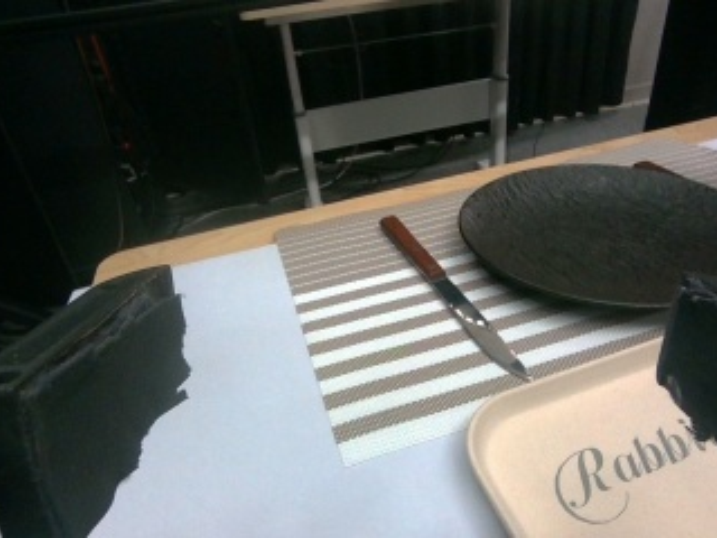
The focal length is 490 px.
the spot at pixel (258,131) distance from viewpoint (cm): 202.3
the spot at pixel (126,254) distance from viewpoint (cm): 48.9
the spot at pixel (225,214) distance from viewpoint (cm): 192.2
